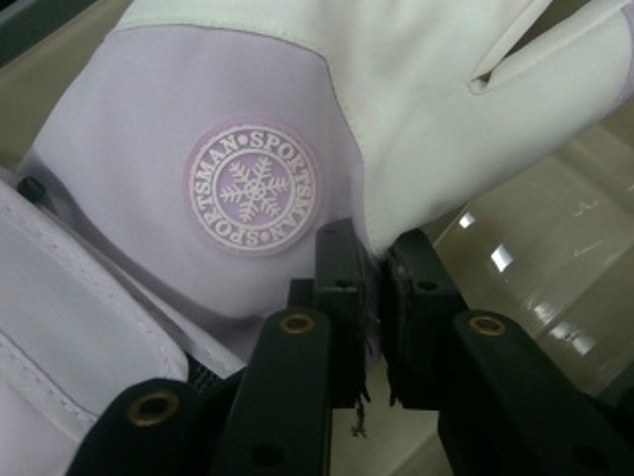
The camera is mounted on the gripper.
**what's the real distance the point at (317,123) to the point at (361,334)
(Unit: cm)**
The estimated distance from the point at (361,334) to the point at (317,123) is 4.6 centimeters.

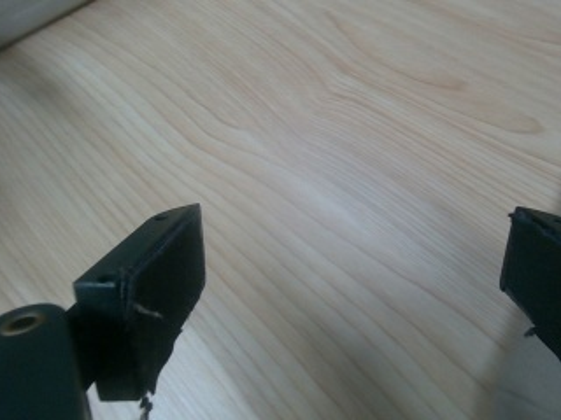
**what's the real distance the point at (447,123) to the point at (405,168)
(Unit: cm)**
The estimated distance from the point at (405,168) to the point at (447,123) is 3.4 centimeters.

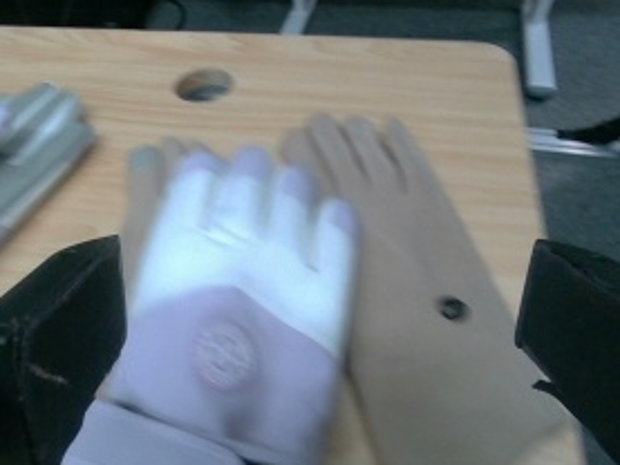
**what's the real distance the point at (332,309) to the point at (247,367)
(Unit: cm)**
The estimated distance from the point at (247,367) to the point at (332,309) is 5.1 centimeters.

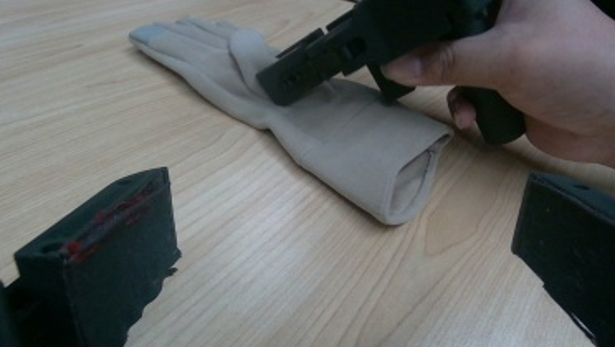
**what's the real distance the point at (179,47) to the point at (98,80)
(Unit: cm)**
The estimated distance from the point at (98,80) to the point at (179,47) is 5.7 centimeters.

